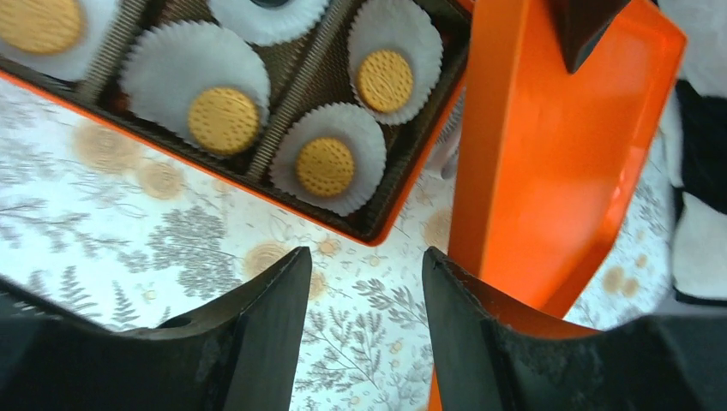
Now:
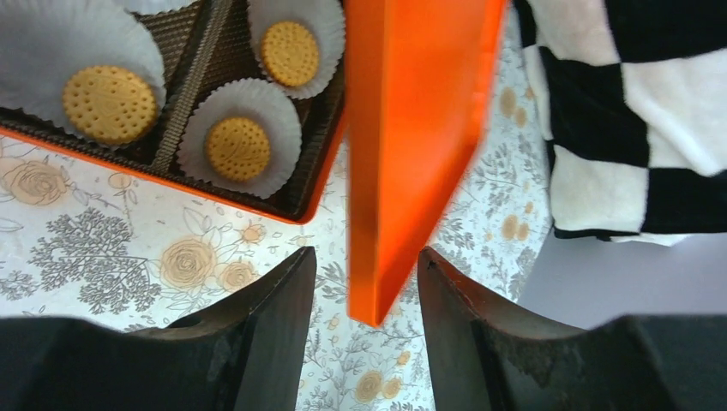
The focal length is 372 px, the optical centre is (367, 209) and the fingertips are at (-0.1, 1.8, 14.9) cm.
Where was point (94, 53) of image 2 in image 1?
[217, 77]
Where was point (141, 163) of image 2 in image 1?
[237, 174]
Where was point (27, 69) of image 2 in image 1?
[165, 90]
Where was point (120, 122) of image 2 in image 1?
[227, 136]
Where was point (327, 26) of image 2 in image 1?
[425, 56]
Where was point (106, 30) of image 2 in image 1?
[229, 58]
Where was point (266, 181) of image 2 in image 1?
[346, 199]
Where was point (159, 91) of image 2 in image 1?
[262, 111]
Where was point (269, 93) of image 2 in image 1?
[360, 118]
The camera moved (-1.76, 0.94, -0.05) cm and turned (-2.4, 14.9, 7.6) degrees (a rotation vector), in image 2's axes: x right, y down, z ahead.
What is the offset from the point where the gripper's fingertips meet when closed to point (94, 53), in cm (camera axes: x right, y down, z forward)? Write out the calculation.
Same point in image 1: (217, 77)
Lens distortion: small
Corrected for the turn = (217, 77) rotated by (2.4, -14.9, -7.6) degrees = (63, 67)
Shift in x = 63 - 94 = -31 px
Pixels from centre = 63 - 367 = -304 px
Depth = (focal length · move right - pixels from centre · move ahead) / shift = (372 · (-1.76) - (-304) · (-0.05)) / (-31) = (-654.72 - 15.2) / (-31) = -669.92 / (-31) = 21.6 cm
Right of the camera ≈ -16.1 cm
Down from the camera ≈ -9.2 cm
Offset = (right, down, depth) - fingertips = (-16.1, -9.2, 21.6) - (-0.1, 1.8, 14.9) = (-16.0, -11.0, 6.7) cm
Would the fingertips close on that exact spot? no
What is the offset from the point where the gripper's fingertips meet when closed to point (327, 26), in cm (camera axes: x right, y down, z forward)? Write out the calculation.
Same point in image 1: (425, 56)
Lens distortion: small
Corrected for the turn = (425, 56) rotated by (2.4, -14.9, -7.6) degrees = (306, 37)
Shift in x = 306 - 327 = -21 px
Pixels from centre = 306 - 367 = -61 px
Depth = (focal length · move right - pixels from centre · move ahead) / shift = (372 · (-1.76) - (-61) · (-0.05)) / (-21) = (-654.72 - 3.05) / (-21) = -657.77 / (-21) = 31.3 cm
Right of the camera = (x - centre x) · depth / focal length = (327 - 367) · 31.3 / 372 = -3.4 cm
Down from the camera = (y - centre y) · depth / focal length = (26 - 209) · 31.3 / 372 = -15.4 cm
Offset = (right, down, depth) - fingertips = (-3.4, -15.4, 31.3) - (-0.1, 1.8, 14.9) = (-3.3, -17.2, 16.4) cm
Would the fingertips close on that exact spot? no
